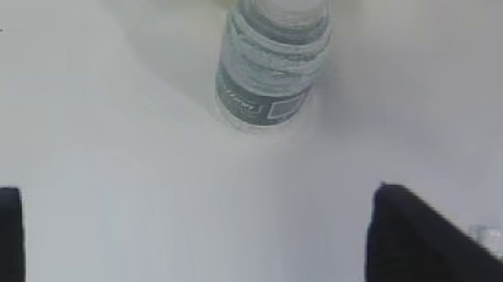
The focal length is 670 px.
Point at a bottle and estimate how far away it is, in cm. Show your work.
Pixel: (278, 30)
Opposite edges: (226, 22), (327, 41)
Apparent size = √((327 − 226)² + (41 − 22)²) = 103 px
Real size ≈ 5.3 cm
Depth = focal length × real size / apparent size = 670 × 5.3 / 103 = 34.5 cm
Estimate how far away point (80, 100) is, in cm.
46.2
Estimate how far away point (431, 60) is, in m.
0.475
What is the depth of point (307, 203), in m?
0.434
